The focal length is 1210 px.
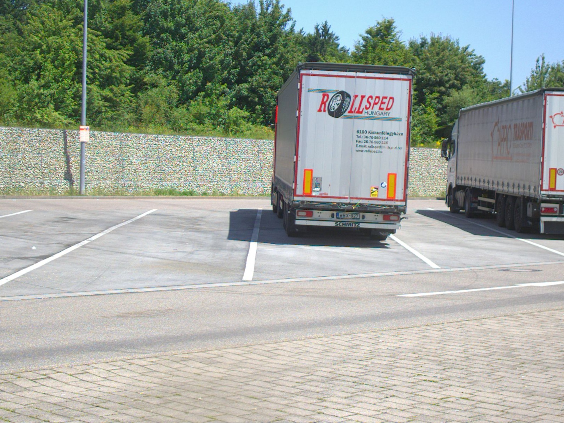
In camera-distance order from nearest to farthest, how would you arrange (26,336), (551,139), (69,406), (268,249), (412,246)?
(69,406)
(26,336)
(268,249)
(412,246)
(551,139)

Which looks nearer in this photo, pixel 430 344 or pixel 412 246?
pixel 430 344

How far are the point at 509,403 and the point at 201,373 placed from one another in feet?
7.25

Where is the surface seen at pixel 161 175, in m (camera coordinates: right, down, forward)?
(-5.13, -1.54, 51.36)

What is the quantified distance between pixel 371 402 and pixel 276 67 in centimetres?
5343

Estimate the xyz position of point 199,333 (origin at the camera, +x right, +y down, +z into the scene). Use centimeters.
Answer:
(-81, 119, 1192)

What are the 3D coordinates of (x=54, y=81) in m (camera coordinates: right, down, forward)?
(-9.47, -5.37, 50.10)

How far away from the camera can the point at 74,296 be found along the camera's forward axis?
1607cm

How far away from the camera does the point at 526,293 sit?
17.1m

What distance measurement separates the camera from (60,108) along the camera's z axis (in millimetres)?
50155

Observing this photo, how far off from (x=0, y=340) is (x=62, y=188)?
121 feet

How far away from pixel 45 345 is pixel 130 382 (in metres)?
2.77

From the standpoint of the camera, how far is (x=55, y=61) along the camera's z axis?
5098 cm

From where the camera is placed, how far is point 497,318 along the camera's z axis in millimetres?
12389

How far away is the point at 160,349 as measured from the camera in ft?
35.2

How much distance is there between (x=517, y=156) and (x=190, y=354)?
1081 inches

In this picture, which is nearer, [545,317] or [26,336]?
[26,336]

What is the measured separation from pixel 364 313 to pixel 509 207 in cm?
2461

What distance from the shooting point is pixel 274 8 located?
6308 cm

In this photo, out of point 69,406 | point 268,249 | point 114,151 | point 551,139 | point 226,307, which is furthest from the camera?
point 114,151

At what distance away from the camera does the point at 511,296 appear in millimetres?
16489

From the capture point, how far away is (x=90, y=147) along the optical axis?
161ft

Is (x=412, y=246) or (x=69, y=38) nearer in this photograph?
(x=412, y=246)
